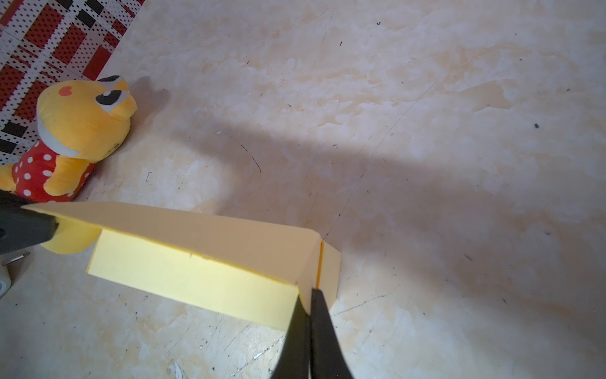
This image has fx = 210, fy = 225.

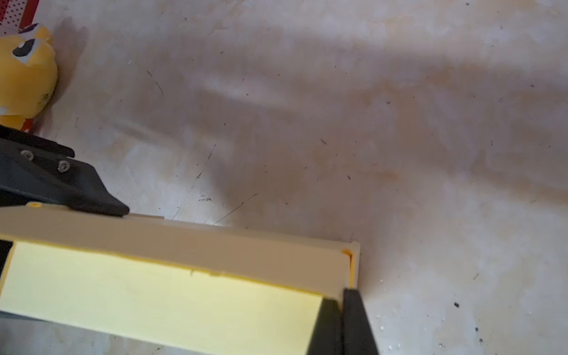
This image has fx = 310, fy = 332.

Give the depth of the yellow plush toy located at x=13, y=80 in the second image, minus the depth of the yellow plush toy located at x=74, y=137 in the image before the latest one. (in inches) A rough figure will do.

7 inches

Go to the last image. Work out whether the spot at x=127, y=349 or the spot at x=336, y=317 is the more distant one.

the spot at x=127, y=349

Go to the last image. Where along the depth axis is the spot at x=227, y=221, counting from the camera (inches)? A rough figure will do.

approximately 12 inches

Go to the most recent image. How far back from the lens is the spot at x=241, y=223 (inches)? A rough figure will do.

approximately 11 inches

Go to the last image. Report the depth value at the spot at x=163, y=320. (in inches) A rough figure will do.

approximately 5 inches

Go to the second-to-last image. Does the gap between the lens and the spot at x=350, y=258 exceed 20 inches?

no

